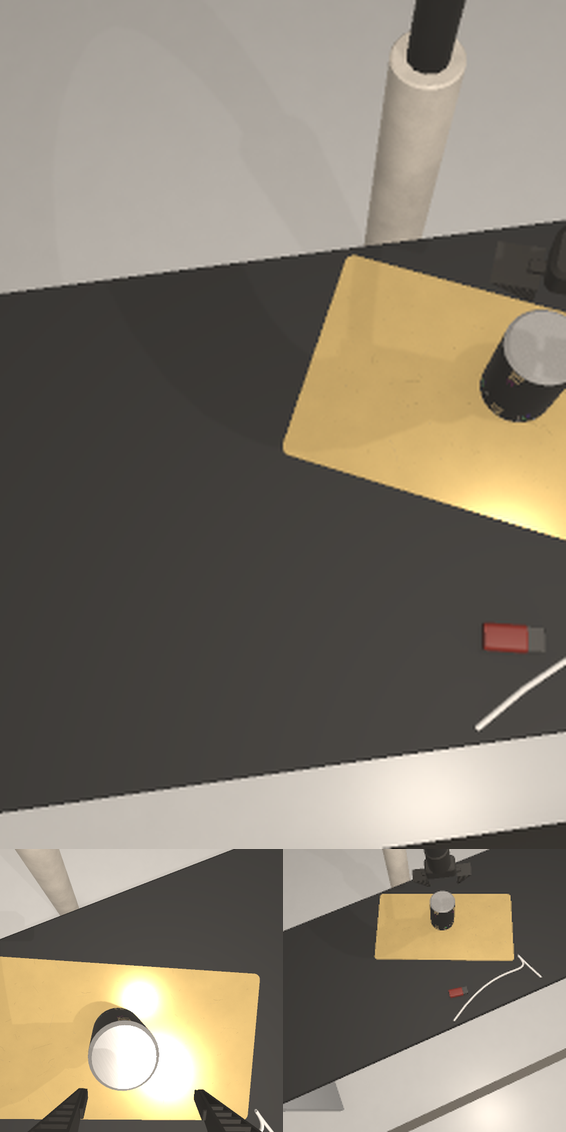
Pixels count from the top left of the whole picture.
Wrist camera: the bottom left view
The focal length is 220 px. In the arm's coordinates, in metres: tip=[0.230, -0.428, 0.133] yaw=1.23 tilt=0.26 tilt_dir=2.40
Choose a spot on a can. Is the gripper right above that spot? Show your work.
Can: at (122, 1050)
Where the gripper would land: (128, 1055)
Offset right in the image ≈ -0.006 m
Offset up in the image ≈ 0.004 m
Image right, in the arm's axes = (cos(yaw), sin(yaw)) = (cos(1.23), sin(1.23)) = (0.334, 0.942)
Image up, in the arm's axes = (-sin(yaw), cos(yaw)) = (-0.942, 0.334)
Move = offset right × image right + offset up × image up = -0.006 × (0.334, 0.942) + 0.004 × (-0.942, 0.334) = (-0.006, -0.004) m
New position = tip + move = (0.230, -0.428) + (-0.006, -0.004) = (0.224, -0.432) m
Length of the move = √((-0.006)² + (-0.004)²) = 0.007 m
Lined up (within 0.02 m)? 0.007 < 0.02, so yes
